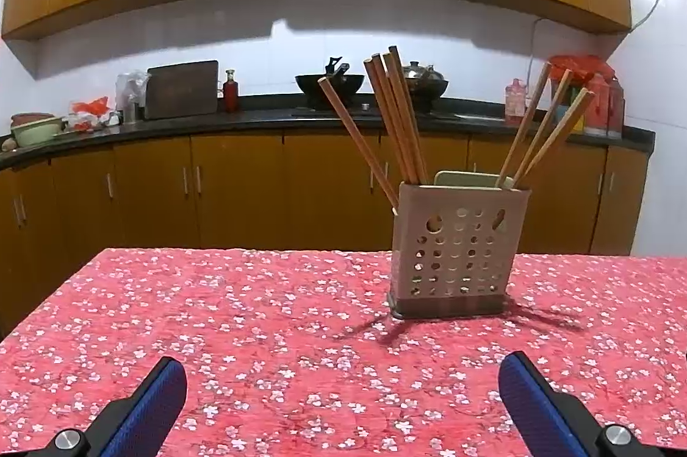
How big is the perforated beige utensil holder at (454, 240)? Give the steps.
Physical size ≈ 15.4 cm
Edge pixels: (454, 316), (463, 173)
Size in pixels = √((463 - 454)² + (316 - 173)²) = 143 px
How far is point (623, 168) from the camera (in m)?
1.528
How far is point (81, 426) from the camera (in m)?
0.214
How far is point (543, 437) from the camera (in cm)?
7.9
